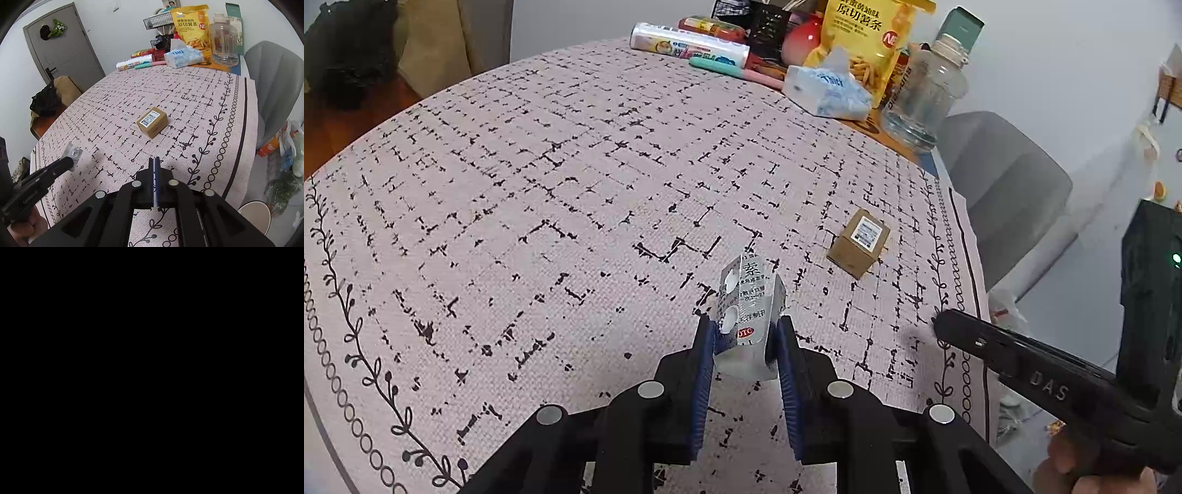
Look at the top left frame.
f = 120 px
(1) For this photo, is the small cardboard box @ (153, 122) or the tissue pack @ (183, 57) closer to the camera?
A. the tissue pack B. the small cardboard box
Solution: B
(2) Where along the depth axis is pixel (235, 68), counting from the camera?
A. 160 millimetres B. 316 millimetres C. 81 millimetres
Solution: B
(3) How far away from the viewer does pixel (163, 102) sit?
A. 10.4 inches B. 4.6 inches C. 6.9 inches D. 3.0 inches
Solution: A
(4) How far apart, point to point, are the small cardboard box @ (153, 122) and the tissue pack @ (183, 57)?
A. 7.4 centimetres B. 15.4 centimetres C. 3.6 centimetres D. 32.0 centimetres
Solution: D
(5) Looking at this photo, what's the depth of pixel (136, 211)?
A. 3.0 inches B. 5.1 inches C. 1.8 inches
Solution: B
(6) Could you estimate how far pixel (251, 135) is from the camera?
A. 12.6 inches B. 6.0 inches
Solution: B
